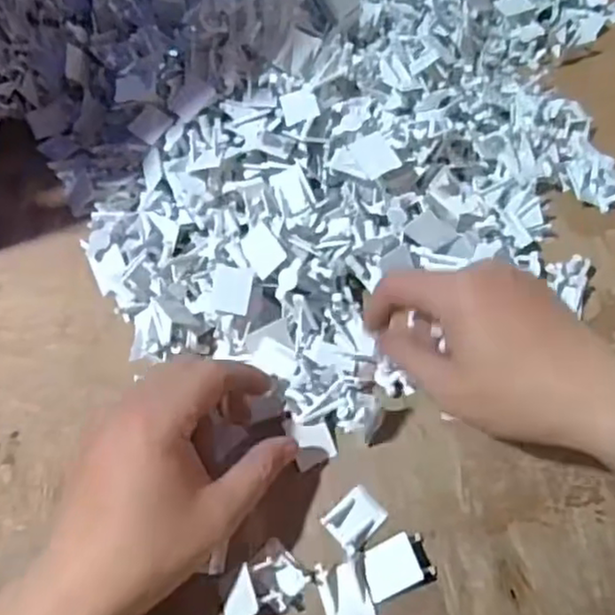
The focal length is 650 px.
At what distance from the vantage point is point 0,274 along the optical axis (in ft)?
1.518

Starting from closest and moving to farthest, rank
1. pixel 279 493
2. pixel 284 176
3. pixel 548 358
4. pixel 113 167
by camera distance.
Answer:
pixel 548 358
pixel 279 493
pixel 284 176
pixel 113 167

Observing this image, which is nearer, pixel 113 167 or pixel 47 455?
pixel 47 455

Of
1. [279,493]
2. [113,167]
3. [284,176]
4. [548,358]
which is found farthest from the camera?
[113,167]

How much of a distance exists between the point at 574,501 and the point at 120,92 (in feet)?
1.287

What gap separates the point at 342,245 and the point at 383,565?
0.185 meters

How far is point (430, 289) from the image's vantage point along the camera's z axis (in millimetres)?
324

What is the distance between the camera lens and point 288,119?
41.8cm

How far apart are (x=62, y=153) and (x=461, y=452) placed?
1.214 ft

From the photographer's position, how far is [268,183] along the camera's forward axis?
1.369ft

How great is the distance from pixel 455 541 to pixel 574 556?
0.062 meters

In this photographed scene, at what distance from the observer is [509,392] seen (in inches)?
11.83

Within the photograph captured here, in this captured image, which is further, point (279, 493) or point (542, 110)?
point (542, 110)

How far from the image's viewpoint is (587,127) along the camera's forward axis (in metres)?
0.494

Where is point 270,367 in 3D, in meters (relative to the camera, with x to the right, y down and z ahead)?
(-0.022, 0.035, 0.395)

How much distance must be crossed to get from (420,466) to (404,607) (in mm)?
72

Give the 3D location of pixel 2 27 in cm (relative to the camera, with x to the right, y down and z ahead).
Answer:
(-24.9, -22.9, 51.5)

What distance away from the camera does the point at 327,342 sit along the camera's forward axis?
1.364 ft

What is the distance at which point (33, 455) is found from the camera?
1.308ft

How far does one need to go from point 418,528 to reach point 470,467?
0.045 m

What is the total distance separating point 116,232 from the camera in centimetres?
44.3

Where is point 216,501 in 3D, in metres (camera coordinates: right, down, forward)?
(-0.043, 0.091, 0.319)

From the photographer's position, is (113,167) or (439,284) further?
(113,167)
